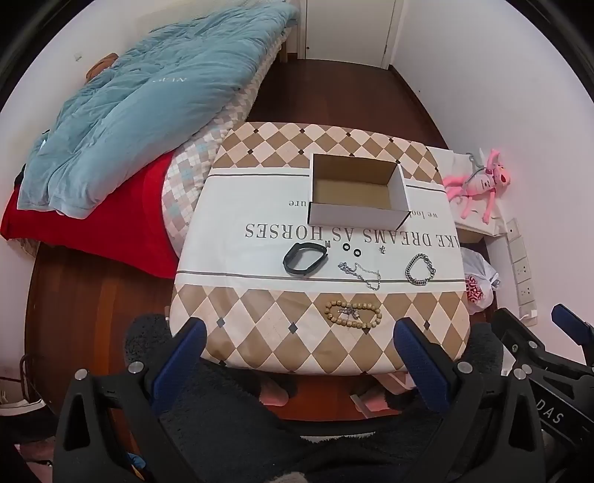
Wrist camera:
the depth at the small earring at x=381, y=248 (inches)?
16.0 inches
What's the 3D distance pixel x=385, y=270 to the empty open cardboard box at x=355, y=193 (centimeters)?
17.2 centimeters
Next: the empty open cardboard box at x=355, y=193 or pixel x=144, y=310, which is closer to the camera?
the empty open cardboard box at x=355, y=193
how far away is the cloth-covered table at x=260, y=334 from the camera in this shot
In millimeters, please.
347 millimeters
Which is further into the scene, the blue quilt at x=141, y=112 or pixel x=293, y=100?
pixel x=293, y=100
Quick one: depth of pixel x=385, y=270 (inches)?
15.5 inches
